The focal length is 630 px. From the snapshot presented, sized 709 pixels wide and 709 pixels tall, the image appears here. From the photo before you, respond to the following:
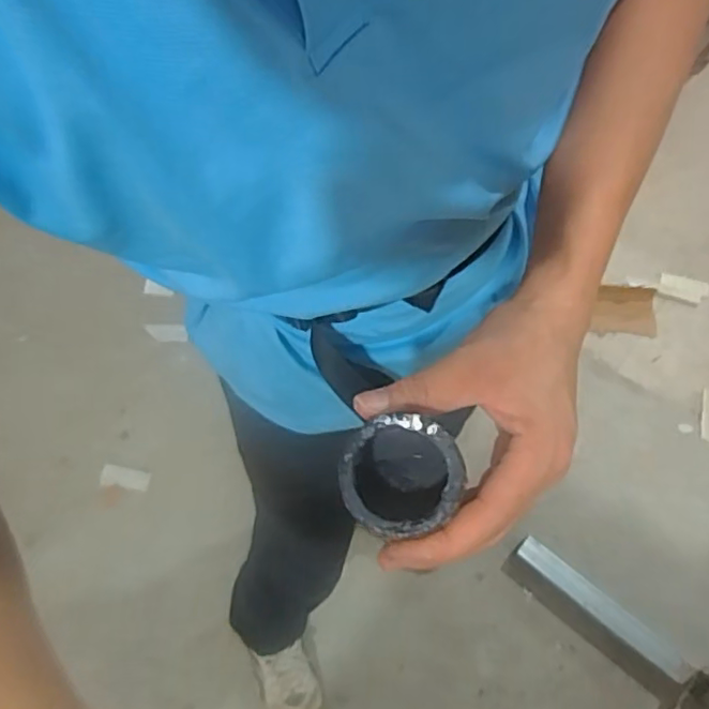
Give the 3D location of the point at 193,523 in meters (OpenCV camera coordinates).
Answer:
(-0.335, 0.351, 1.302)

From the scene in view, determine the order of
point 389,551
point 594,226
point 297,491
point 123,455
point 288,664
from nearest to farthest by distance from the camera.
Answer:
1. point 389,551
2. point 594,226
3. point 297,491
4. point 288,664
5. point 123,455

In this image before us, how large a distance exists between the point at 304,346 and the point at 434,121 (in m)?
0.23

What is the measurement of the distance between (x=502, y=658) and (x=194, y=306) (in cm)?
99.3

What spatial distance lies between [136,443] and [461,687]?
835 millimetres

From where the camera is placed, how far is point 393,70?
262 millimetres

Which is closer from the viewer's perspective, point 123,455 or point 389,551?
point 389,551

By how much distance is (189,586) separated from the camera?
1.22 m

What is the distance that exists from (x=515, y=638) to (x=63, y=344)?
3.793ft

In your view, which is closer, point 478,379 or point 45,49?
point 45,49

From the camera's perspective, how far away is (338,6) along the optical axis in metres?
0.22

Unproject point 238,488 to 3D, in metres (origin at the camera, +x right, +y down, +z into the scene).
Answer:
(-0.251, 0.291, 1.355)

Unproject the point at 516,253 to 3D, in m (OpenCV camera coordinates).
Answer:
(0.126, -0.079, 0.486)

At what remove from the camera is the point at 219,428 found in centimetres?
144.4

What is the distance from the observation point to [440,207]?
0.34m

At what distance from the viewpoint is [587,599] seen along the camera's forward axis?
1170mm

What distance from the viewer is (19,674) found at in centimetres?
29.5

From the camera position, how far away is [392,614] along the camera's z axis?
3.941 ft

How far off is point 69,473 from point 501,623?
3.060ft

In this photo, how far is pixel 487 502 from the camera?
28.7cm

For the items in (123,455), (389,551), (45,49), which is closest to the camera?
(45,49)

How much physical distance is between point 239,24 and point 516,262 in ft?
1.05

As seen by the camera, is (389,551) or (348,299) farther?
(348,299)
